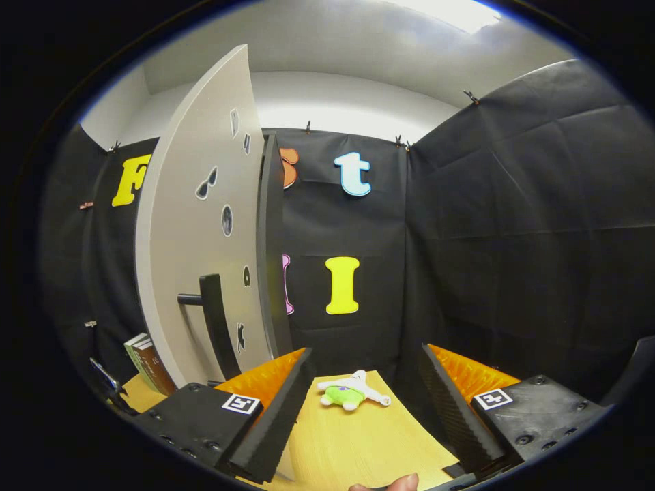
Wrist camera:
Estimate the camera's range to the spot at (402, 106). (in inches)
Approximately 46.8 in
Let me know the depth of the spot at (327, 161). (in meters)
Approximately 1.006 m
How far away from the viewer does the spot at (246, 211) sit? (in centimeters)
Approximately 35.7 cm
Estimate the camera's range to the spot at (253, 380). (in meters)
Approximately 0.094 m
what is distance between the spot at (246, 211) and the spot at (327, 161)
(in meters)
Approximately 0.772 m
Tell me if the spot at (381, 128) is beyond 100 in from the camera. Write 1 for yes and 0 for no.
0
